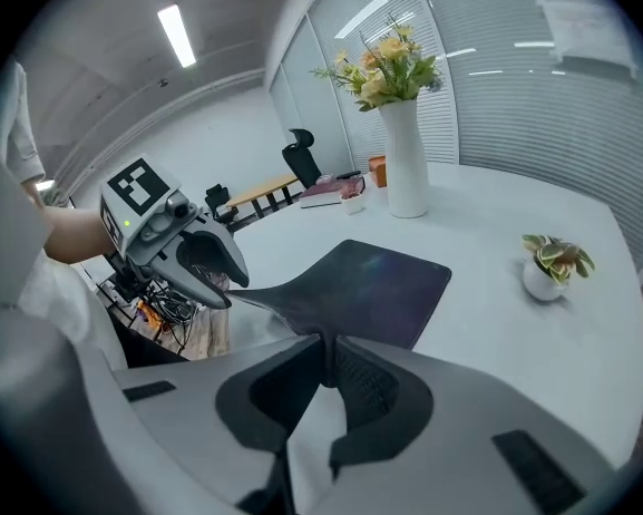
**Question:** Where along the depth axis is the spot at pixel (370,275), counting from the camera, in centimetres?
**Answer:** About 25.0 cm

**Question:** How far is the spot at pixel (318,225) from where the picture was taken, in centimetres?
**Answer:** About 45.2 cm

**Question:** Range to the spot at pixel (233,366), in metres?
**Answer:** About 0.061 m

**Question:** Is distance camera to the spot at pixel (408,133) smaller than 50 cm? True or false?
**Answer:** True

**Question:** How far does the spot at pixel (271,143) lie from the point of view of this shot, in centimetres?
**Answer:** About 292.7 cm

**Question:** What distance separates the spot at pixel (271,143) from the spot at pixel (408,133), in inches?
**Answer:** About 140.8 in

